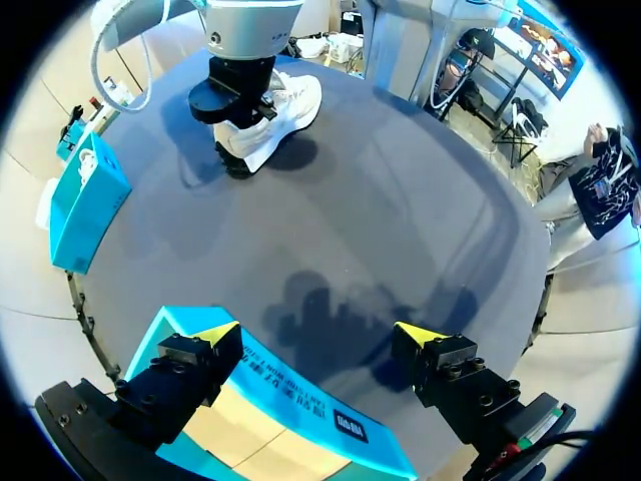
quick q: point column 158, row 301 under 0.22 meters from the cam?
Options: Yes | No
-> No
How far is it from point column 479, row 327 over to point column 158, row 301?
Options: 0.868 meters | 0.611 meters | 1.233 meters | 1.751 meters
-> 0.611 meters
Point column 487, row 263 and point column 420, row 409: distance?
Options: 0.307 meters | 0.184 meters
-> 0.307 meters
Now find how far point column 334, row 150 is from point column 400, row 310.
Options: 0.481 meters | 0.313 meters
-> 0.313 meters
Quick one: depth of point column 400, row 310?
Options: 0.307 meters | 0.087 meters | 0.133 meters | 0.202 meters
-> 0.307 meters
